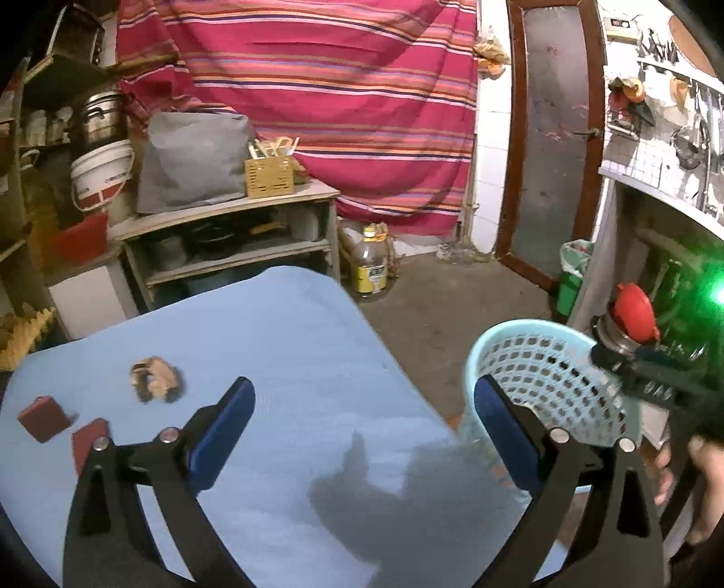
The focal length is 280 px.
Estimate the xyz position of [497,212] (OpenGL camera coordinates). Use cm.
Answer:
(88.4, 55.2, -161.3)

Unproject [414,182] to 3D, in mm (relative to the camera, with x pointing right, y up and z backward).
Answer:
(285, 624, -1409)

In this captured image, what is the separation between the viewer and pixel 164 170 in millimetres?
710

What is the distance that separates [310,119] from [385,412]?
4.013 feet

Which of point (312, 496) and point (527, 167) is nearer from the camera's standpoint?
point (312, 496)

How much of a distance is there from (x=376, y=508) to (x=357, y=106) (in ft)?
4.559

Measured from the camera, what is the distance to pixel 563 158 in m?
1.058

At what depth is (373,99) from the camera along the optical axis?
108.2 cm

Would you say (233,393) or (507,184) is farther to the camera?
(507,184)

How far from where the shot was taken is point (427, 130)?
1265 millimetres

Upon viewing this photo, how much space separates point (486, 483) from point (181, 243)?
106.5 cm

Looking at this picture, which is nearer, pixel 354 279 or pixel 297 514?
pixel 297 514

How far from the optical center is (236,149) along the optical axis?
29.71 inches

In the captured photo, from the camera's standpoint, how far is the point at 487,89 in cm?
126.8

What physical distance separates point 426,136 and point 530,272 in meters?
1.013

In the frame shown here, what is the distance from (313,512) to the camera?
169 mm

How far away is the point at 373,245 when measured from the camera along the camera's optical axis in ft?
4.118
